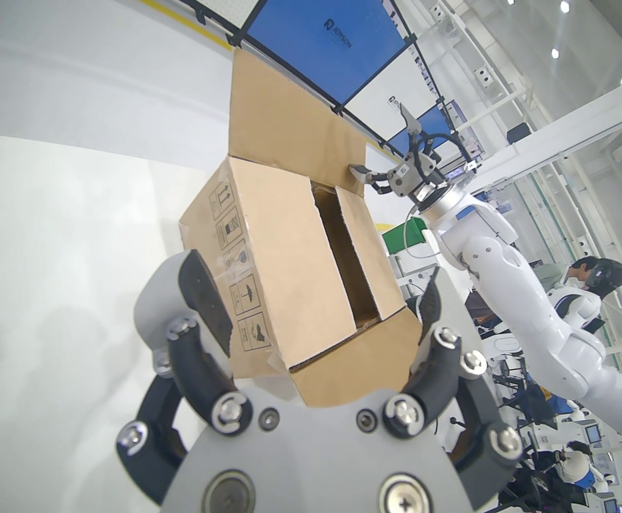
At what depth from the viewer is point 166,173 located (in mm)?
365

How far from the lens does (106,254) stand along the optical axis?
0.887 feet

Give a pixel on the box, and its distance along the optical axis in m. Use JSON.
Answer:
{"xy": [291, 271], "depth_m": 0.251}

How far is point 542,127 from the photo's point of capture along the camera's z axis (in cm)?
415.3

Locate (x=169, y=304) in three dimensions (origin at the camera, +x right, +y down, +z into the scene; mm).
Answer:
(-52, 17, 80)

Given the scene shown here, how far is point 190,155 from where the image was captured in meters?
1.174

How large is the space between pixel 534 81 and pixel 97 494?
673.6 centimetres

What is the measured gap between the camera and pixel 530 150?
162.35 inches

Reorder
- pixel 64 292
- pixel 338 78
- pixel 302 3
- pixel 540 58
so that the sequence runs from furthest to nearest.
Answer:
pixel 540 58 → pixel 338 78 → pixel 302 3 → pixel 64 292

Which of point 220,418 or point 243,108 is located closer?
point 220,418

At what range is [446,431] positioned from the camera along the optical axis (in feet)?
6.412

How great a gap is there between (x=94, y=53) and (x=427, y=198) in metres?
1.635

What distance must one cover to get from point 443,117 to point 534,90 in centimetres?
248.7

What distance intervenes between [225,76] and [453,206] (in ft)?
6.521

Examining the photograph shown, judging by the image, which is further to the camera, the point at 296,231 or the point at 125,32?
the point at 125,32

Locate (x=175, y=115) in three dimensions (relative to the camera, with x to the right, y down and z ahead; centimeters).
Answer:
(-75.9, -75.5, 119.5)

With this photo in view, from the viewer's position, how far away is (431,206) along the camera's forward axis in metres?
0.364

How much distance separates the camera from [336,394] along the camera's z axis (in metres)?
0.217
